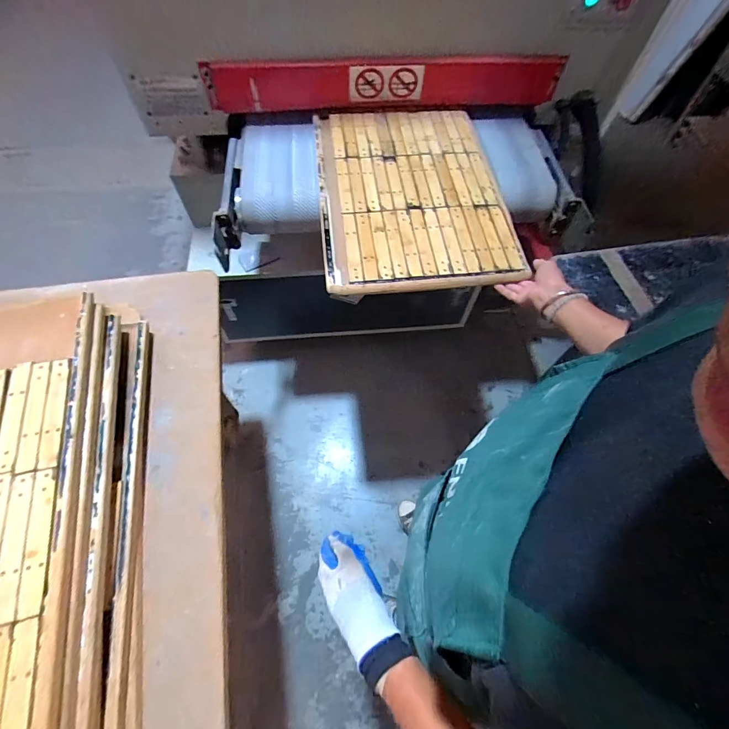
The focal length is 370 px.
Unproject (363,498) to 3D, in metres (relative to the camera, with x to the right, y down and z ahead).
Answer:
(-0.003, 0.516, 1.406)

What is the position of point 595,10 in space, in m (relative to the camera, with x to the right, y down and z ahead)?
(0.515, -0.789, 0.817)

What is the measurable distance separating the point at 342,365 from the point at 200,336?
0.912m

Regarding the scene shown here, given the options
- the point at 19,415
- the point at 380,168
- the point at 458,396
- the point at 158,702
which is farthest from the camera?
the point at 458,396

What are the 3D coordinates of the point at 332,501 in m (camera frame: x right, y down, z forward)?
(-0.124, 0.526, 1.403)

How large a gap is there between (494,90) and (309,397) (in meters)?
1.223

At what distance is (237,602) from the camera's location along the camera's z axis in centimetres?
118.5

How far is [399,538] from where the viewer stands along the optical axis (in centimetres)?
133.1

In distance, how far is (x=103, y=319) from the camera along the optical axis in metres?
0.705

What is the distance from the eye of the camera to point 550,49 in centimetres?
87.7

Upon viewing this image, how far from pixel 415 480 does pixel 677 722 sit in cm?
129.2

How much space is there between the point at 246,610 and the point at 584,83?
1.831m

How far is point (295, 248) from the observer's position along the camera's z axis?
3.885 feet

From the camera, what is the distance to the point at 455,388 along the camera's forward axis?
1.669 metres

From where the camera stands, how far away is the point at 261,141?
1.012 metres

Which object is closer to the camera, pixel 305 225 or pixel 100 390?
pixel 100 390

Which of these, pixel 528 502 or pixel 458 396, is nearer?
pixel 528 502

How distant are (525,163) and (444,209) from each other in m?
0.327

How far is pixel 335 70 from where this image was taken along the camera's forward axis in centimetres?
85.8

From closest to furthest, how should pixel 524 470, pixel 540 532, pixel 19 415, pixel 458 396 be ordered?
1. pixel 540 532
2. pixel 524 470
3. pixel 19 415
4. pixel 458 396

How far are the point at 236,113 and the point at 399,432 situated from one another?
51.33 inches

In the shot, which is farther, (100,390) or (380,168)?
(380,168)

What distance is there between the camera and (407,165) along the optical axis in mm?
876
